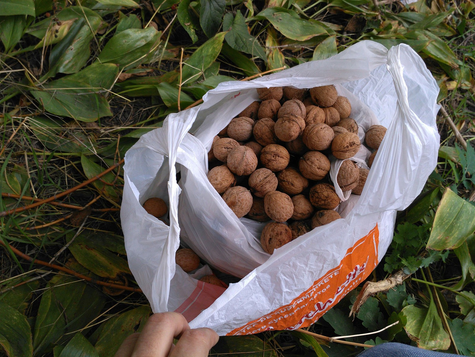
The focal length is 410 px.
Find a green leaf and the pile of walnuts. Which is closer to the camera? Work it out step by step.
Green leaf: pixel (292, 24), depth ~ 63.4 cm
Pile of walnuts: pixel (289, 159), depth ~ 47.8 cm
Comparison: 47.8 < 63.4
Closer to the camera: pile of walnuts
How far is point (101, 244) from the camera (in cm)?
51.3
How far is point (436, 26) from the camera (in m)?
0.70
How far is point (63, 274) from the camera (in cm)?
49.9
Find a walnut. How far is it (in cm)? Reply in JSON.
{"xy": [324, 196], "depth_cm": 44.8}
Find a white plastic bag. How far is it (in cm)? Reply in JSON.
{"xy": [237, 241], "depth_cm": 43.6}
